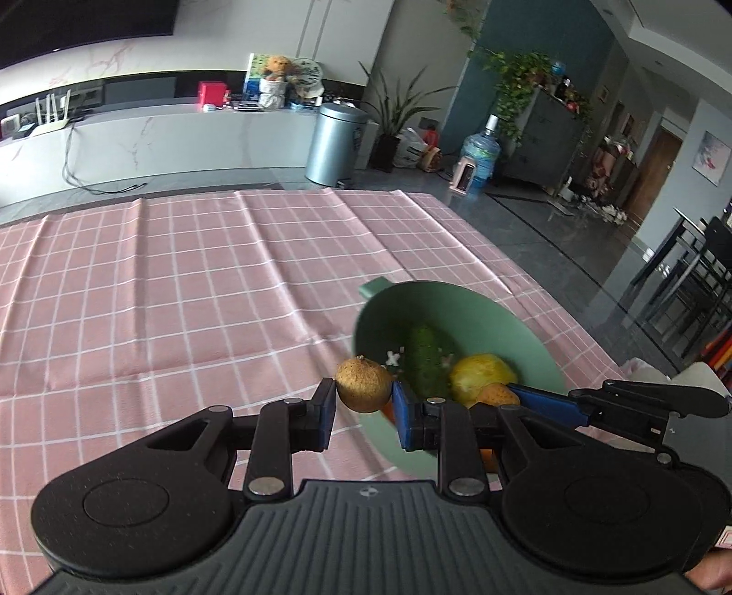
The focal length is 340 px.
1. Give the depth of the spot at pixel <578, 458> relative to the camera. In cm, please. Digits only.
6.1
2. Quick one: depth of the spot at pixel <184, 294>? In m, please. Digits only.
0.334
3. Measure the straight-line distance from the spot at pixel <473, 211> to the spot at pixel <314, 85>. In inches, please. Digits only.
47.8
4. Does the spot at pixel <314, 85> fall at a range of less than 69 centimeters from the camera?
no
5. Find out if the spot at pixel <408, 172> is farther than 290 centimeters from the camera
no
